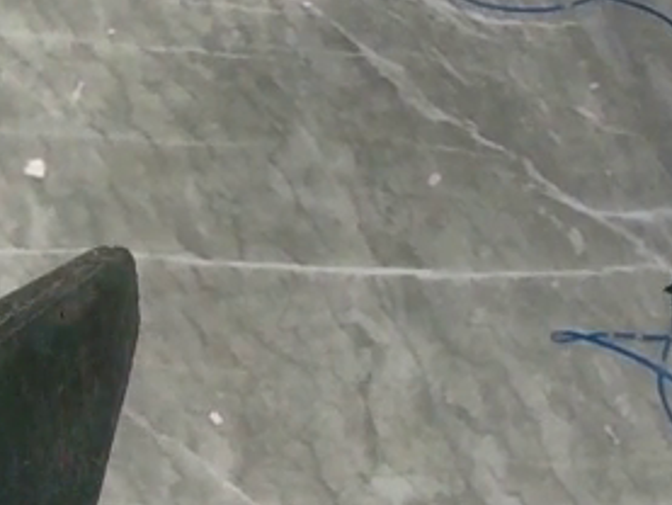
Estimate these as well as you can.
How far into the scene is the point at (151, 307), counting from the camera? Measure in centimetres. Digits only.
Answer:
34.0
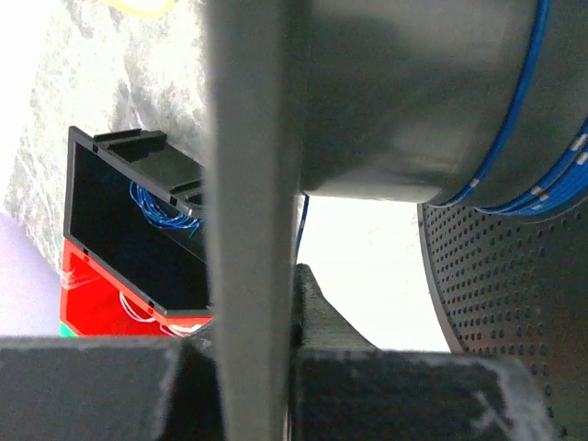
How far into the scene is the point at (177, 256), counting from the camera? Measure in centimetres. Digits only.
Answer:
41.9
